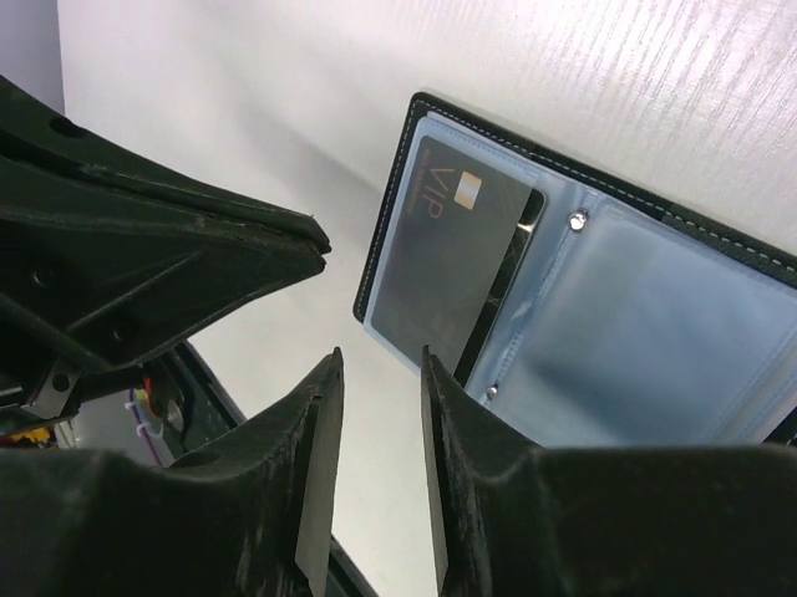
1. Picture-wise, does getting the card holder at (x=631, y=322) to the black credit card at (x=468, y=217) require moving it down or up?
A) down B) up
B)
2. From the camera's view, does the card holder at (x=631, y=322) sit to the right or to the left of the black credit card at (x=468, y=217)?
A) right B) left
A)
